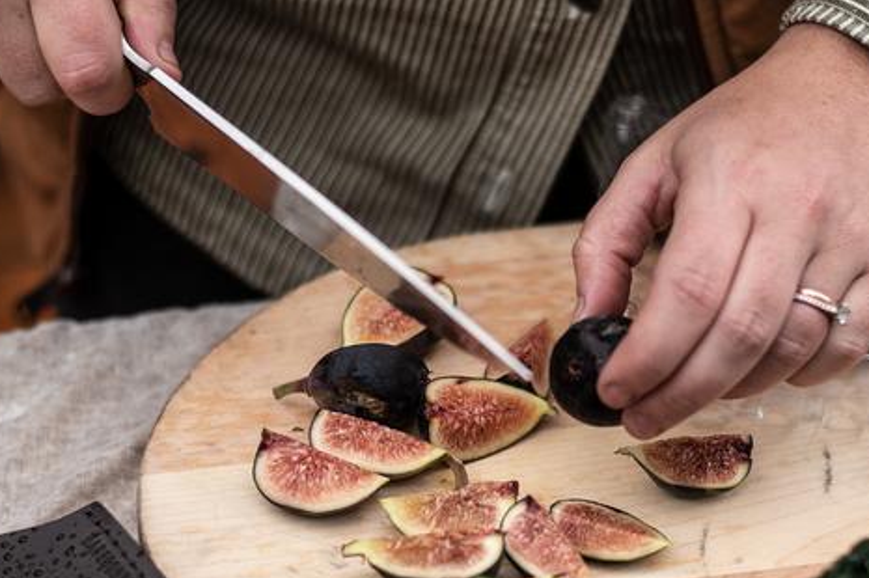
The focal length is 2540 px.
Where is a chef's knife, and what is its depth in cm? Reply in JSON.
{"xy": [303, 209], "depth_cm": 81.2}
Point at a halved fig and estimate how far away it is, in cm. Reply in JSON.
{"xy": [429, 556], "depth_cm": 78.0}
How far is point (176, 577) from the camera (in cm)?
79.2
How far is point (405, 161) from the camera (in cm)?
98.5
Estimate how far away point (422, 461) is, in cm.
82.9
